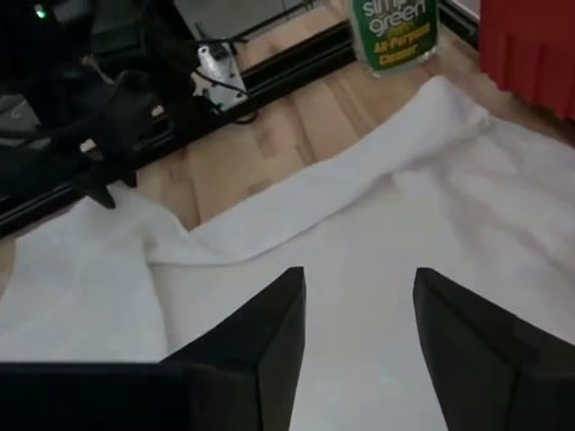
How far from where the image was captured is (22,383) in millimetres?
37

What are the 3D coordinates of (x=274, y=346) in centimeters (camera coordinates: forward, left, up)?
(7.0, 0.2, -2.3)

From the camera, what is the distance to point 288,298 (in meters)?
0.08

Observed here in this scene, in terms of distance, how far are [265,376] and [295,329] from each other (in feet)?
0.08

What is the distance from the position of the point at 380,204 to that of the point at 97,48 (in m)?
0.33

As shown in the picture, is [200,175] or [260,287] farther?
[200,175]

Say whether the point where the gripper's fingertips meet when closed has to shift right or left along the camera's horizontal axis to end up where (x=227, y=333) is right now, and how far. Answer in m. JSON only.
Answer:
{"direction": "left", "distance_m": 0.031}

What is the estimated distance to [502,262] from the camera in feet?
0.96

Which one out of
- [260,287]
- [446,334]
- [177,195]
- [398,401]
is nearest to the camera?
[446,334]

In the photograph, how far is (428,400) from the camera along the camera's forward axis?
261 mm

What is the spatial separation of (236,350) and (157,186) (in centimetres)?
49.0

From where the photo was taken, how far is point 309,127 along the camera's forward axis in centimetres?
47.9

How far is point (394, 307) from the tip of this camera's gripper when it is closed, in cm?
21.8

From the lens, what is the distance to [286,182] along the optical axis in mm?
436

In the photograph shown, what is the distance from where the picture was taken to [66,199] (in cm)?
56.4

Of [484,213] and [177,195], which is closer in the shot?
[484,213]

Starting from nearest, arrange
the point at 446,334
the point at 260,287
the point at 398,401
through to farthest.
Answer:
1. the point at 446,334
2. the point at 398,401
3. the point at 260,287

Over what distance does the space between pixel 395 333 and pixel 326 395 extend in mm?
71

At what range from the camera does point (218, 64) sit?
588mm

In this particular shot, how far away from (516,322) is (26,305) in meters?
0.55

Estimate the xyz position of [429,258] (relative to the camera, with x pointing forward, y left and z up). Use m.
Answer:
(0.320, -0.120, -0.036)

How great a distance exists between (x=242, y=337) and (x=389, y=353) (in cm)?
25.2

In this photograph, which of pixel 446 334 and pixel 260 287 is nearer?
pixel 446 334

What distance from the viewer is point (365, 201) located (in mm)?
380

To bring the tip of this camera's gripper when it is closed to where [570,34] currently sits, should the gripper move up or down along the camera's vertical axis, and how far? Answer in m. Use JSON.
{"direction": "up", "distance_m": 0.150}

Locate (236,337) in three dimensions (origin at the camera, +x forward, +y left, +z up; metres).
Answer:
(0.068, 0.009, -0.021)

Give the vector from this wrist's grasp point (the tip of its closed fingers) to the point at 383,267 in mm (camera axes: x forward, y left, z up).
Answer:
(225, -63, -26)
